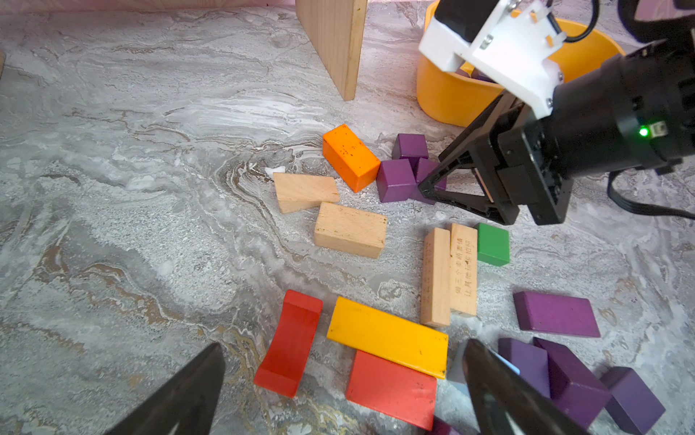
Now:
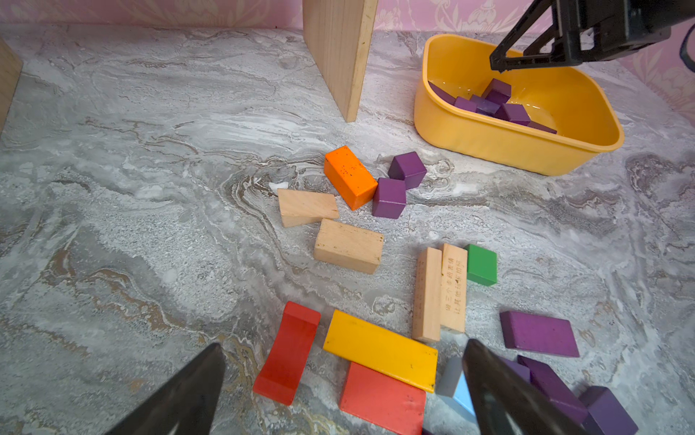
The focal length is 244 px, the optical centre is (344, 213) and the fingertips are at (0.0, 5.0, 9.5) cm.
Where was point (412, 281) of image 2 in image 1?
[419, 264]
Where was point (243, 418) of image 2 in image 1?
[246, 410]
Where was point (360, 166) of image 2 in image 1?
[361, 145]
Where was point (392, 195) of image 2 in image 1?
[395, 176]
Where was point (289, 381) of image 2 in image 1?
[292, 373]
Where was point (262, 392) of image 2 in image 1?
[265, 385]
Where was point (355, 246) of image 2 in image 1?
[357, 229]
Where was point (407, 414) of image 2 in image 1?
[417, 402]
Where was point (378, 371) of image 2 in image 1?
[385, 358]
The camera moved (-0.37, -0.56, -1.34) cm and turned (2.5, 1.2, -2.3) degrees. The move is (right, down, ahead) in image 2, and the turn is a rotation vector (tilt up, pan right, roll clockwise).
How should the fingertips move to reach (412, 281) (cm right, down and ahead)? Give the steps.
Match in image 1: (419, 264)
Lens distortion: small
Corrected for the turn = (419, 264) rotated by (-2.5, -1.2, 2.3) degrees = (412, 278)
Parallax in y = 278 - 281 = -3 px, too small to triangulate
Depth ≈ 24.1 cm
Right of the camera ≈ 6.7 cm
Down from the camera ≈ 6.2 cm
From the fingertips = (right, down, depth) - fingertips = (6.7, 6.2, 24.1) - (0.0, 5.0, 9.5) = (6.7, 1.2, 14.6) cm
If I closed now, would that point be between the fingertips? no
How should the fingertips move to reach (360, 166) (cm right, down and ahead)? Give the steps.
Match in image 1: (361, 145)
Lens distortion: small
Corrected for the turn = (361, 145) rotated by (-2.5, -1.2, 2.3) degrees = (358, 157)
Parallax in y = 157 - 166 = -9 px, too small to triangulate
Depth ≈ 26.3 cm
Right of the camera ≈ 1.7 cm
Down from the camera ≈ -4.7 cm
From the fingertips = (right, down, depth) - fingertips = (1.7, -4.7, 26.3) - (0.0, 5.0, 9.5) = (1.7, -9.7, 16.8) cm
If I closed now, would that point be between the fingertips? no
